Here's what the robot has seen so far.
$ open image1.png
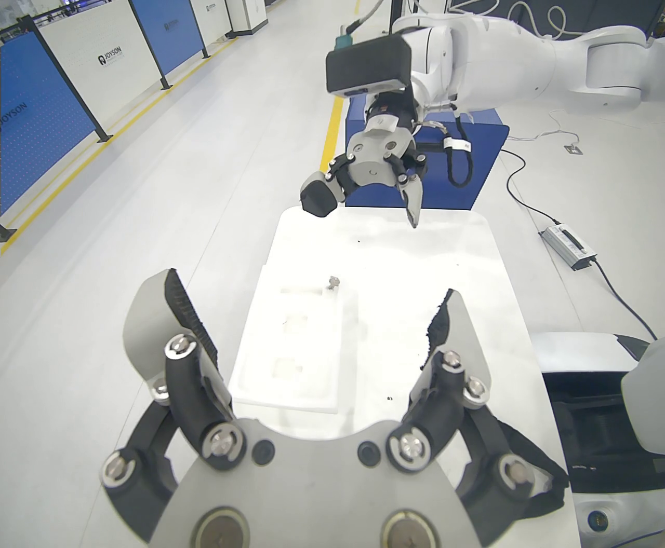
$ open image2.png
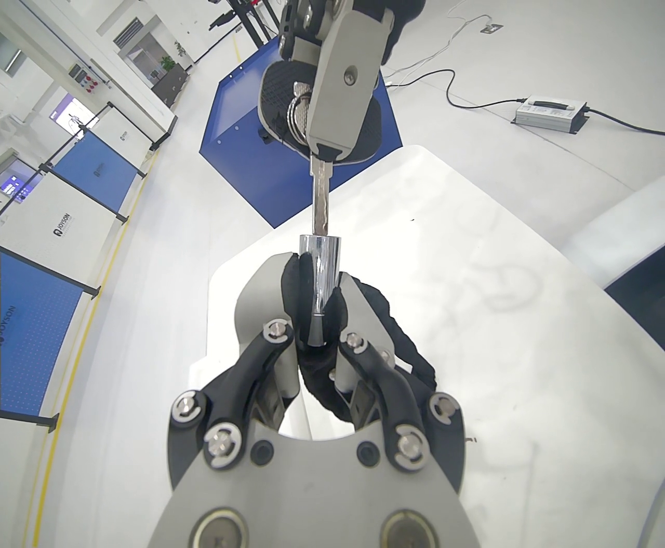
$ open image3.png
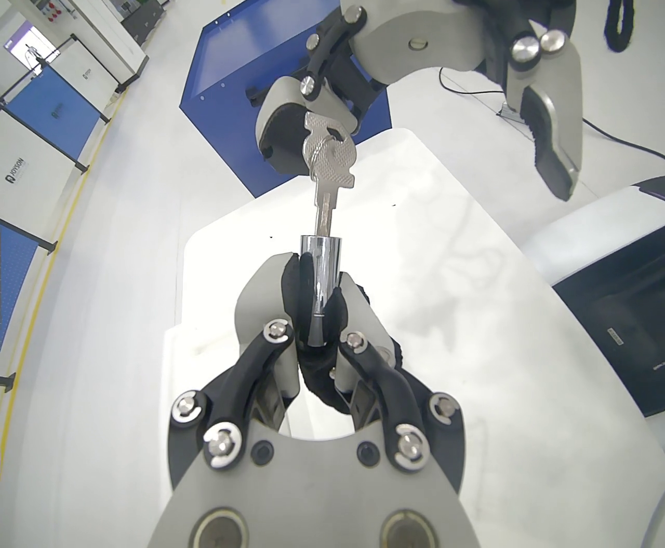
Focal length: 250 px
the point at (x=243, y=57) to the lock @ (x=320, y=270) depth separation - 38.2 cm
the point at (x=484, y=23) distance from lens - 8.2 cm
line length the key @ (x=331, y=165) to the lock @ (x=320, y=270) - 4.7 cm
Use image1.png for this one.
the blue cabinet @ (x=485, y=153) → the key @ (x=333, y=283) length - 53.9 cm
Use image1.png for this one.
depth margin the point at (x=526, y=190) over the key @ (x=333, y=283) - 107.1 cm
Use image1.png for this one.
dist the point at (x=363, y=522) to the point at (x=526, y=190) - 222.6 cm
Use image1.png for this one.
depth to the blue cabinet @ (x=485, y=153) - 63.7 cm
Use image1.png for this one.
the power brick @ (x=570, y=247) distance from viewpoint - 125.3 cm
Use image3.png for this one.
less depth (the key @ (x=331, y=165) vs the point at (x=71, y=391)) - the key @ (x=331, y=165)
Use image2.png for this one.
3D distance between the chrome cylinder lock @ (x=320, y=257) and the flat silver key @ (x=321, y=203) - 2.5 cm
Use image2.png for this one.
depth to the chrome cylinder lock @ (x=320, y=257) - 11.2 cm
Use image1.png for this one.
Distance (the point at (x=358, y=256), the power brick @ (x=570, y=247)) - 139.1 cm
